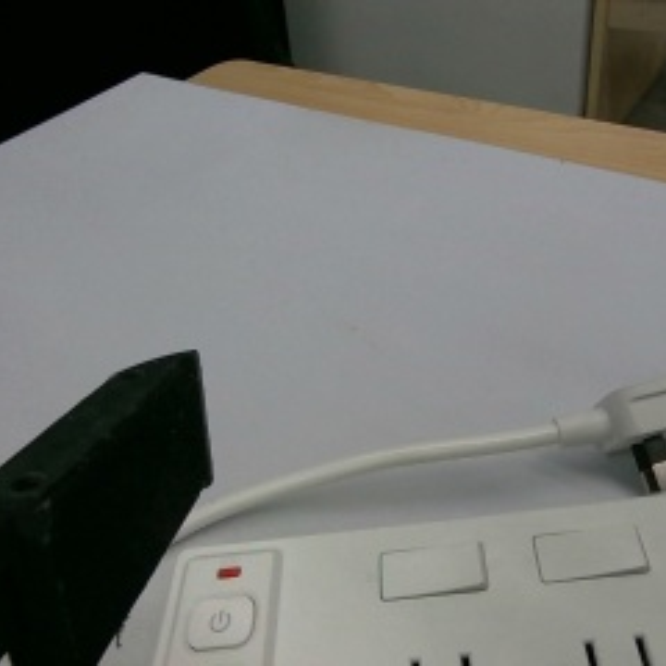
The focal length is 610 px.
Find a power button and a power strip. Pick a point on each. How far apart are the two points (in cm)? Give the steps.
Power button: at (223, 614), depth ≈ 16.3 cm
Power strip: at (664, 578), depth ≈ 15.9 cm
Gap across the image ≈ 11.9 cm
Depth gap = 16.3 − 15.9 = 0.4 cm
Straight-line distance = √(gap across the image² + depth gap²) = √(11.9² + 0.4²) = 11.9 cm
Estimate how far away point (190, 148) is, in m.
0.427
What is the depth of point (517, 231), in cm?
31.7
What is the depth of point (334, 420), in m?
0.240
